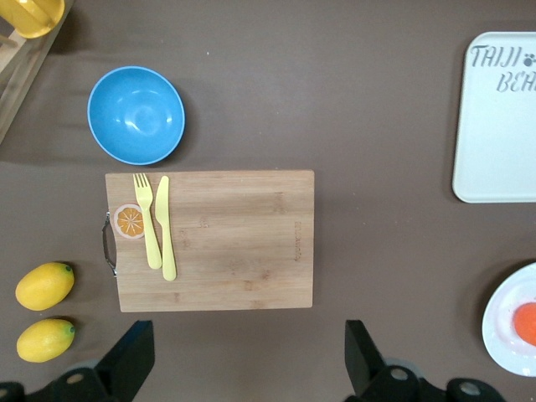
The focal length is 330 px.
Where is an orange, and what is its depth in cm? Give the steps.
Pixel: (127, 217)
Edges: (128, 203), (128, 238)
Size in pixels = 238 - 203 = 35 px
Actual size ≈ 5.6 cm
Depth = focal length * actual size / size in pixels = 330 * 5.6 / 35 = 52.8 cm
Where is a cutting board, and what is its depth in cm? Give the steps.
Pixel: (243, 224)
Edges: (116, 242), (313, 239)
Size in pixels = sqrt((313 - 116)^2 + (242 - 239)^2) = 197 px
Actual size ≈ 32.3 cm
Depth = focal length * actual size / size in pixels = 330 * 32.3 / 197 = 54.1 cm
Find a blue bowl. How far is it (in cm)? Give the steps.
Pixel: (135, 106)
Edges: (136, 66), (136, 164)
Size in pixels = 164 - 66 = 98 px
Actual size ≈ 13.5 cm
Depth = focal length * actual size / size in pixels = 330 * 13.5 / 98 = 45.5 cm
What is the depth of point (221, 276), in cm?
54.6
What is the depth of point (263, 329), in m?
0.580
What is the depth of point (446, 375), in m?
0.613
